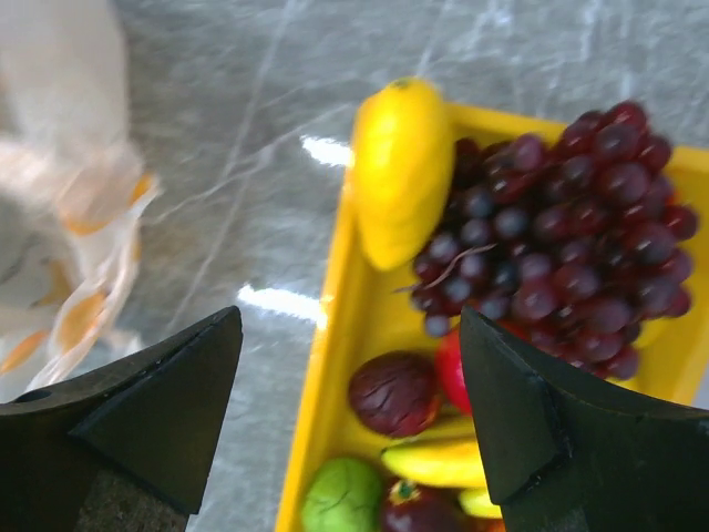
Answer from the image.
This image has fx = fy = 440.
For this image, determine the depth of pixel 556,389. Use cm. around 8cm
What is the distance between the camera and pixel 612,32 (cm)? around 30cm
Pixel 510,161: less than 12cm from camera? no
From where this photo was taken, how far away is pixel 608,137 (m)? around 0.21m
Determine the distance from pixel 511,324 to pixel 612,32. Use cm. around 22cm
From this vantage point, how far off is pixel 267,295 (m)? around 0.39m
